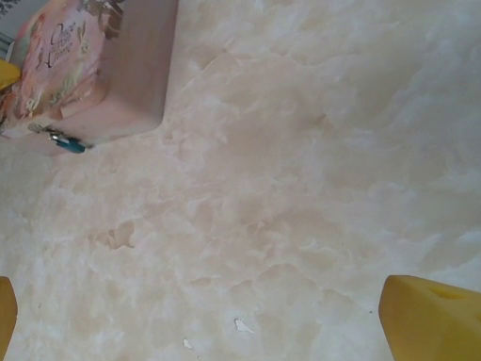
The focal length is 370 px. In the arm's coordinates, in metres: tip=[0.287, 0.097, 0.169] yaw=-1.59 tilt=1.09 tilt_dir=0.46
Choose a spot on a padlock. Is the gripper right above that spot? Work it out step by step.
Padlock: pixel (67, 143)
Going straight down, the gripper lands at: (387, 314)
Offset right in the picture ≈ -0.291 m
Offset up in the picture ≈ 0.189 m
Picture right, in the arm's axes = (cos(yaw), sin(yaw)) = (cos(-1.59), sin(-1.59)) = (-0.019, -1.000)
Picture up, in the arm's axes = (-sin(yaw), cos(yaw)) = (1.000, -0.019)
Move = offset right × picture right + offset up × picture up = -0.291 × (-0.019, -1.000) + 0.189 × (1.000, -0.019) = (0.195, 0.287) m
Target = tip + move = (0.287, 0.097) + (0.195, 0.287) = (0.482, 0.384) m
Distance to move = √(0.195² + 0.287²) = 0.347 m
Lined up (within 0.02 m)? 0.347 ≥ 0.02, so no
